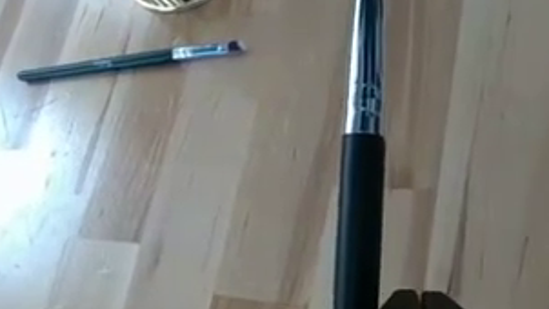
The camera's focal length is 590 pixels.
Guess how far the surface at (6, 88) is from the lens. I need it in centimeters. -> about 36.6 centimeters
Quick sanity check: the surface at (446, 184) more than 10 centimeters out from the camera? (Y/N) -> Y
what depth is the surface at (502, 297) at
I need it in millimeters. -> about 191 millimeters
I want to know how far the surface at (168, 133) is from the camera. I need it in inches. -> about 11.6 inches
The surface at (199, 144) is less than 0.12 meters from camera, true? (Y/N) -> N
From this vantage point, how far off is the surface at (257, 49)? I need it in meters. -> about 0.290 meters
